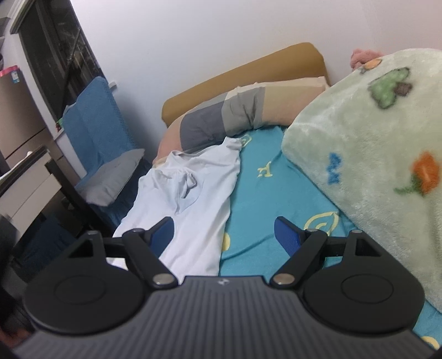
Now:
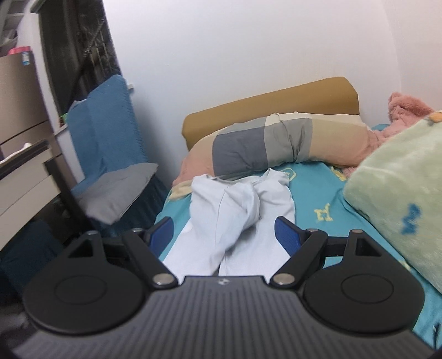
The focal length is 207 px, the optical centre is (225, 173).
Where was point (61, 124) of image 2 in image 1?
[58, 129]
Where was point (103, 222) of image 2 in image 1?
[101, 205]
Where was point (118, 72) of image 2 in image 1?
[100, 73]
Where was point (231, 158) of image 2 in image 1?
[195, 133]
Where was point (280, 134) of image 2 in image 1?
[236, 105]
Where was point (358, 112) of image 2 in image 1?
[324, 73]
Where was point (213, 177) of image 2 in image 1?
[181, 152]
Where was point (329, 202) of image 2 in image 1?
[271, 160]
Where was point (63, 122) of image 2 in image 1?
[60, 127]
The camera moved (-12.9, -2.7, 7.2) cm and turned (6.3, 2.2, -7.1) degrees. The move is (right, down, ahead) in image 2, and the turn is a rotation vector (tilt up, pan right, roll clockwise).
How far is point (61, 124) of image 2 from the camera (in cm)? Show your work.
Match in image 1: (58, 129)
Lens distortion: too large to triangulate
Depth ≈ 134.1 cm
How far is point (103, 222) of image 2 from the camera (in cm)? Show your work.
Match in image 1: (101, 205)
Lens distortion: too large to triangulate
Depth ≈ 67.1 cm
